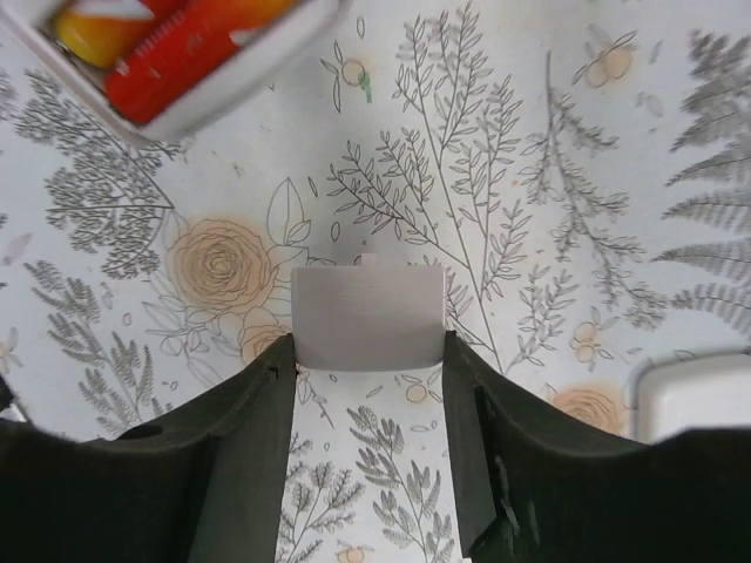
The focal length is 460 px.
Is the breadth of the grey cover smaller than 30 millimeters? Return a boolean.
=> False
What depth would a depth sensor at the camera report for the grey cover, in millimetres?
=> I'd say 147 millimeters.
